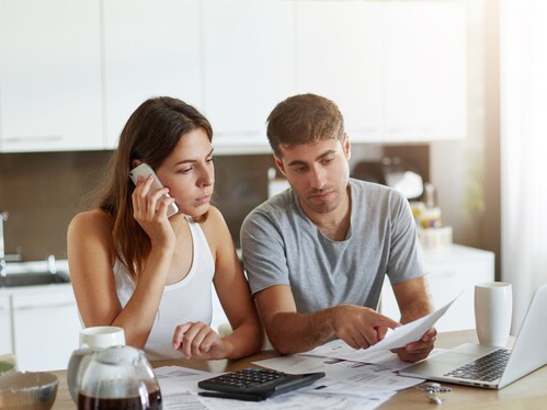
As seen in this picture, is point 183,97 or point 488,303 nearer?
point 488,303

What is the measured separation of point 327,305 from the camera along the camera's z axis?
2513 mm

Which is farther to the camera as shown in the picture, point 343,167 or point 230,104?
point 230,104

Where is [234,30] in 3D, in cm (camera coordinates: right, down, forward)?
(-18, -81, 419)

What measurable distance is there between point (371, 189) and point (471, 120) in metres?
2.45

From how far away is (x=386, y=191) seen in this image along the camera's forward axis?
260cm

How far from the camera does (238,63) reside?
421cm

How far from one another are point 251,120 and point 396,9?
3.02 ft

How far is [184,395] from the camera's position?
181 cm

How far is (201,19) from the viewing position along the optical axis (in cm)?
415

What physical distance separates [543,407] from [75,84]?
109 inches

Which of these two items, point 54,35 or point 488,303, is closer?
point 488,303

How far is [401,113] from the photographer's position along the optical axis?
448 cm

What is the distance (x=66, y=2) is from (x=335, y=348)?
2399 mm

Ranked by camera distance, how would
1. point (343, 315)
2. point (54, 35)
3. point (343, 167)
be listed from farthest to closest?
point (54, 35), point (343, 167), point (343, 315)

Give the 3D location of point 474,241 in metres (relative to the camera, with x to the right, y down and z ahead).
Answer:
(1.10, 0.20, 4.99)

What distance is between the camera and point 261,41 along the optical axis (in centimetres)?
423

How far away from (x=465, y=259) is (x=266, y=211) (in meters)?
2.14

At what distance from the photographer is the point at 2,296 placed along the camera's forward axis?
3698 mm

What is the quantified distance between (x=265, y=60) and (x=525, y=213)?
1458 mm

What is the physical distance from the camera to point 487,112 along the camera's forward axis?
4.85 meters

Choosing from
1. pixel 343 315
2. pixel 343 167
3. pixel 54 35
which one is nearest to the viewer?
pixel 343 315

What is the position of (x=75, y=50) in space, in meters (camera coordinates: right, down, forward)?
(-0.87, -0.68, 3.99)
